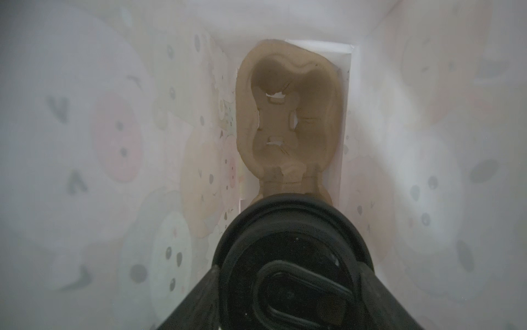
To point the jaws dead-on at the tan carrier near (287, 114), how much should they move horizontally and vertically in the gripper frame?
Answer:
That's 1.5 centimeters to the right and 4.4 centimeters up.
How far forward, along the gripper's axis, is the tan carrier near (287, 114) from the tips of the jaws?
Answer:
About 15.6 centimeters along the axis.
